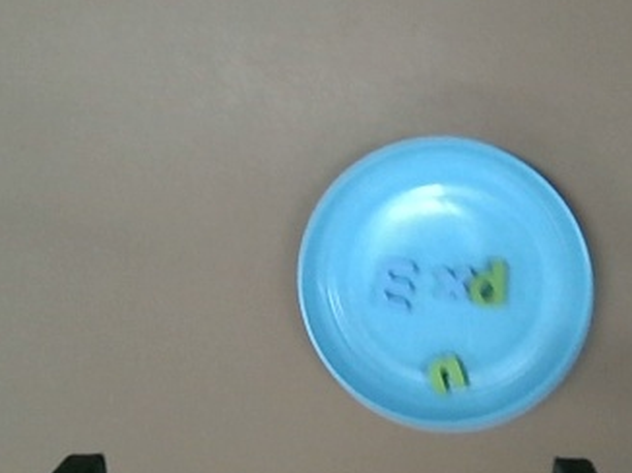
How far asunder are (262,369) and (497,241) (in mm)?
201

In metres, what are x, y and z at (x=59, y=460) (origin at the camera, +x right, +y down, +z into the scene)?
(-0.206, 0.181, 0.629)

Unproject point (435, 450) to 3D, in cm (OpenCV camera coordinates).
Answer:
(8.8, 15.6, 54.5)

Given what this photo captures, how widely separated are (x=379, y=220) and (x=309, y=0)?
164mm

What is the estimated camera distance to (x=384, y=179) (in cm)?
51.7

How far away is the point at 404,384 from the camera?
0.535 m

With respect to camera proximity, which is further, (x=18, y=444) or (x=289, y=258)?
(x=18, y=444)

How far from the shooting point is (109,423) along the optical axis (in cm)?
61.3

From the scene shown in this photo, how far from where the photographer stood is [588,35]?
19.15 inches

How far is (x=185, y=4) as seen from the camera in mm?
559

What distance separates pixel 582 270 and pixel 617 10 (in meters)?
0.174

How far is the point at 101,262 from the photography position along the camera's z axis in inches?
23.62

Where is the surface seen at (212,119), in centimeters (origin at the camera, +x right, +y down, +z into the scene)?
(-7.6, -8.7, 56.3)

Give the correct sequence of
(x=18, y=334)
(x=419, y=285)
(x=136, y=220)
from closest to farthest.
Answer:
1. (x=419, y=285)
2. (x=136, y=220)
3. (x=18, y=334)

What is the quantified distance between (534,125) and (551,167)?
0.032 m

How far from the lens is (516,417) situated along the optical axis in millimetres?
527

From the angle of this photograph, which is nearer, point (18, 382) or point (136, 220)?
point (136, 220)

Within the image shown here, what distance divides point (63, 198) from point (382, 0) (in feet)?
0.953

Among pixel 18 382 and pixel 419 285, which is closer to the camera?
pixel 419 285

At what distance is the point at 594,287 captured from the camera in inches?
19.82

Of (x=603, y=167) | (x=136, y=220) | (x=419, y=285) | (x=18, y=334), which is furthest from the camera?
(x=18, y=334)

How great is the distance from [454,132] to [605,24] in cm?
12.3

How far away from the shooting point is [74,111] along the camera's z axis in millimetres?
592
